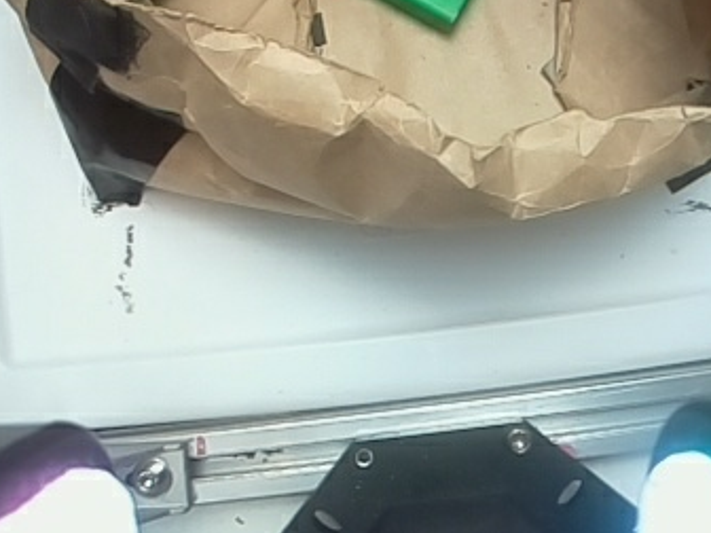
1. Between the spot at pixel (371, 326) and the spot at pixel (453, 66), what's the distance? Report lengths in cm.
Just about 11.3 cm.
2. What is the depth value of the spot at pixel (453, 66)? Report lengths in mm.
The spot at pixel (453, 66) sits about 284 mm away.
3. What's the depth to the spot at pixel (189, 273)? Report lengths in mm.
Estimated at 288 mm.
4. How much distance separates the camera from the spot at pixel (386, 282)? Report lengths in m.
About 0.285 m from the camera.
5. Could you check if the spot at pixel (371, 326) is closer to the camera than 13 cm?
no
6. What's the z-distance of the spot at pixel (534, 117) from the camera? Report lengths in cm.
It's 28.2 cm away.
